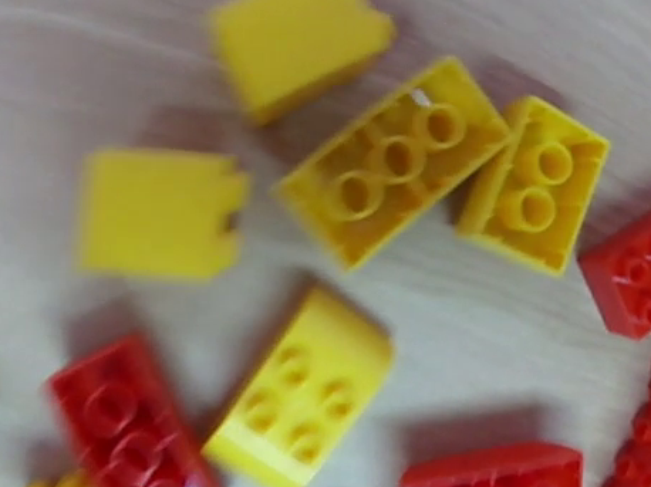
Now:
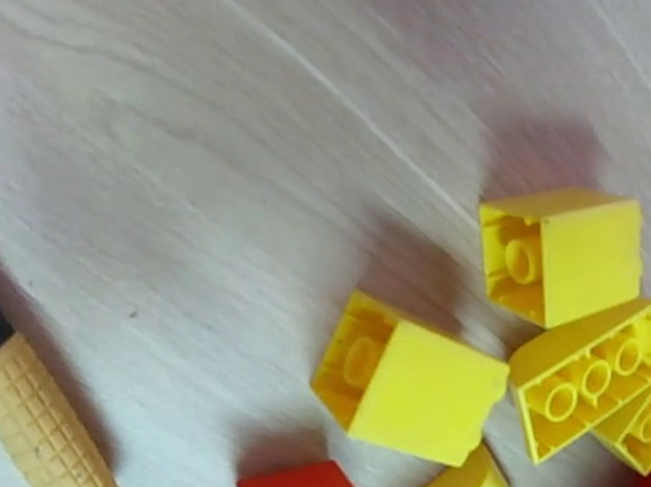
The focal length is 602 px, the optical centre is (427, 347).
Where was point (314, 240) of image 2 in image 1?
[71, 134]
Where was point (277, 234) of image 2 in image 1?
[42, 142]
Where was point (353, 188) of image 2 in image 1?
[91, 82]
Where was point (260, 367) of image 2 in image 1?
[57, 255]
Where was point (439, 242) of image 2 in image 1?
[184, 92]
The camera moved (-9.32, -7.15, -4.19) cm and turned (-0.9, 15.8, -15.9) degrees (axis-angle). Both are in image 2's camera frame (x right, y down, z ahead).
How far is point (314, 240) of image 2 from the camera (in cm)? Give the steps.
In image 1: (71, 134)
Lens distortion: too large to triangulate
Depth by eye ≈ 15.8 cm
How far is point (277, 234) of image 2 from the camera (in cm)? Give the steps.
In image 1: (42, 142)
Lens distortion: too large to triangulate
Depth by eye ≈ 15.2 cm
